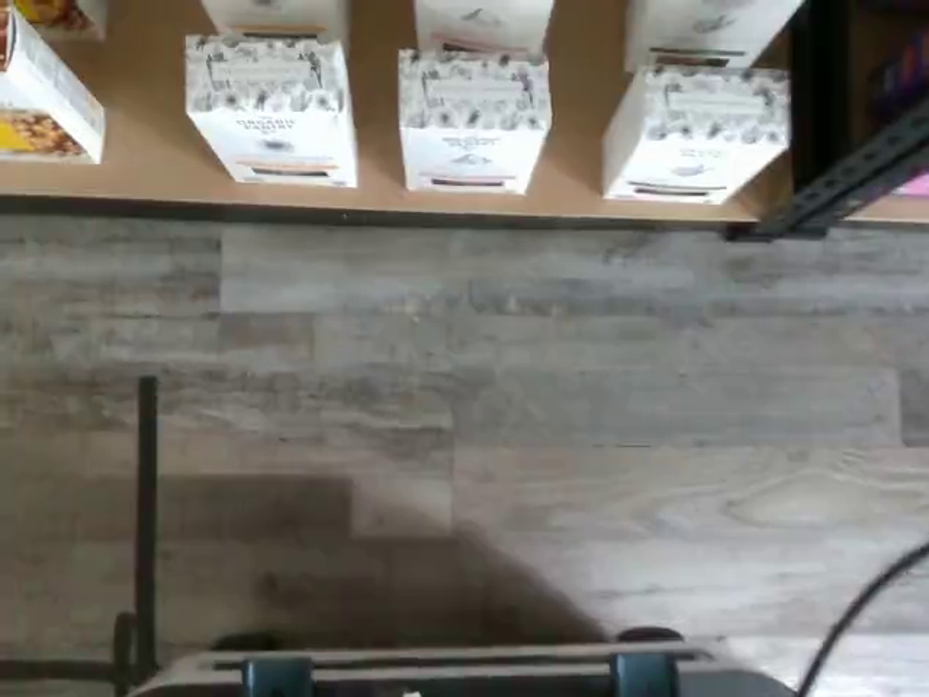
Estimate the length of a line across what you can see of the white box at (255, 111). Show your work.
Actual span ~ 12.8 cm
Edges: (187, 111), (352, 111)
Span in the image = 352 - 187 = 165 px
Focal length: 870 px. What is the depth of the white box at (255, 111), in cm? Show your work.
Distance = focal length * actual span / span in the image = 870 * 12.8 / 165 = 67.5 cm
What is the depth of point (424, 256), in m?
0.948
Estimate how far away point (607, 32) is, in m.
0.906
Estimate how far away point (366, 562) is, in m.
0.908
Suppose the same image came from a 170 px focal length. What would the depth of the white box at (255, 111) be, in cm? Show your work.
Distance = focal length * actual span / span in the image = 170 * 12.8 / 165 = 13.2 cm
